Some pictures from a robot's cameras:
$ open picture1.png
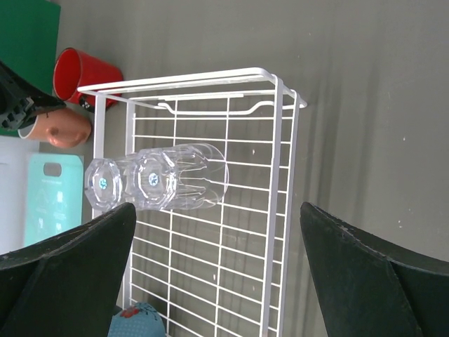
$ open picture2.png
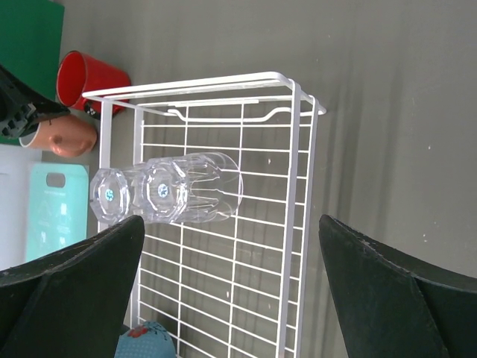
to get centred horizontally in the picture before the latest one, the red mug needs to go right.
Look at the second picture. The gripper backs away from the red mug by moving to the right.
